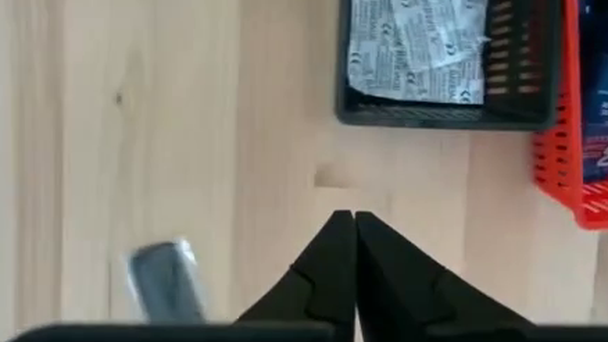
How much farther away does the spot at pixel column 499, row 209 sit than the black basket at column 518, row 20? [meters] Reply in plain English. The depth of the spot at pixel column 499, row 209 exceeds that of the black basket at column 518, row 20 by 0.04 metres.
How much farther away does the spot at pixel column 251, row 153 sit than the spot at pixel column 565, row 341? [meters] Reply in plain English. The depth of the spot at pixel column 251, row 153 exceeds that of the spot at pixel column 565, row 341 by 0.23 metres.
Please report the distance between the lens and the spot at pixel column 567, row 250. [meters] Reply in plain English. Along the camera's viewing axis, the spot at pixel column 567, row 250 is 0.29 metres out.
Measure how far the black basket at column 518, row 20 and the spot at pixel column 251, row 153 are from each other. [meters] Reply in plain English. The straight-line distance between the black basket at column 518, row 20 and the spot at pixel column 251, row 153 is 0.16 metres.
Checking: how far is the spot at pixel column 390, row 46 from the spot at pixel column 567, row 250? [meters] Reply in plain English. The segment joining the spot at pixel column 390, row 46 and the spot at pixel column 567, row 250 has a length of 0.17 metres.
